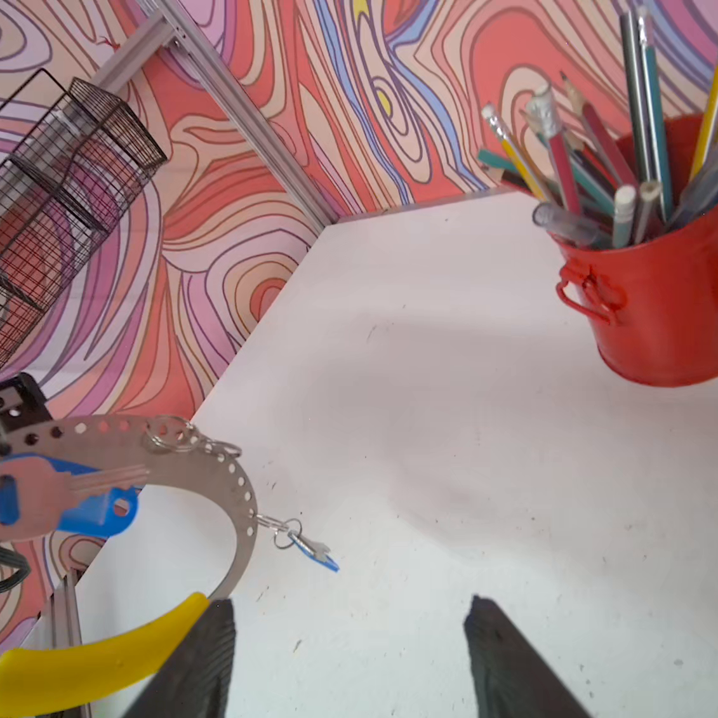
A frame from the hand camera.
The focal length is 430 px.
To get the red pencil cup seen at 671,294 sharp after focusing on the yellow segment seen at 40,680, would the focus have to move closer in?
no
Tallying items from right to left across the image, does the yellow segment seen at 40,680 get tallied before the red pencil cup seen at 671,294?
no
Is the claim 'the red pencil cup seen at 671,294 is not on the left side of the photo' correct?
yes
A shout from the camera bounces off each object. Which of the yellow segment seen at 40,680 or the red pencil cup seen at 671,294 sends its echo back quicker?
the yellow segment
